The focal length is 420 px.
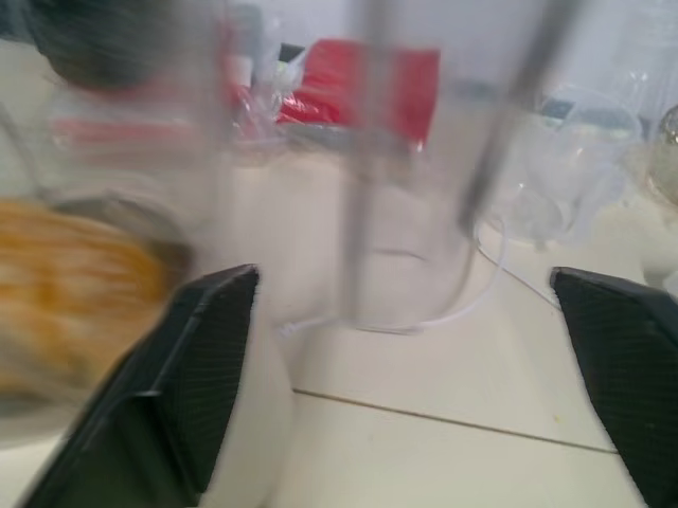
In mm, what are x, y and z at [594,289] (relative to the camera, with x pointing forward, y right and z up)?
(84, 53, -7)

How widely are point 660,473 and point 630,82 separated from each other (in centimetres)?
39.0

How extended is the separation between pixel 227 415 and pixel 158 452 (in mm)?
18

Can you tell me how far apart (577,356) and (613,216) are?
38.0cm

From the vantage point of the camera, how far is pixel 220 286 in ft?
0.264

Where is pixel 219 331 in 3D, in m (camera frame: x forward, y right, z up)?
(0.076, -0.021, -0.014)

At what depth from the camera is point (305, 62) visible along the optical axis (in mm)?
390

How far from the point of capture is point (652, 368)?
0.218 ft

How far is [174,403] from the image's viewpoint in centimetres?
6.0

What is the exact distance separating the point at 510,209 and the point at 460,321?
12.4cm

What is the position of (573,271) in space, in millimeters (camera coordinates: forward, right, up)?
(95, 55, -4)

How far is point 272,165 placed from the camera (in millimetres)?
399

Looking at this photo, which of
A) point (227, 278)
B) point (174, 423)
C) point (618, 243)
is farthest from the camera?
point (618, 243)

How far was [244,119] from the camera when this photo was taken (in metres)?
0.411

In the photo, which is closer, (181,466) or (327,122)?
(181,466)

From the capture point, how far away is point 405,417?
0.251 metres

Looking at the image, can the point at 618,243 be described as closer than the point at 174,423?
No

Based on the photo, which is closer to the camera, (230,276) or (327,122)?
(230,276)

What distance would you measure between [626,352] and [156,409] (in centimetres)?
7.8

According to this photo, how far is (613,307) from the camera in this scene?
78mm

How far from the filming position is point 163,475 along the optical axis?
0.204 feet

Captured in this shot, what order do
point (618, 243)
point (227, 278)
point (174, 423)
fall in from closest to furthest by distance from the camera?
point (174, 423)
point (227, 278)
point (618, 243)

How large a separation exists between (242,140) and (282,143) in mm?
39
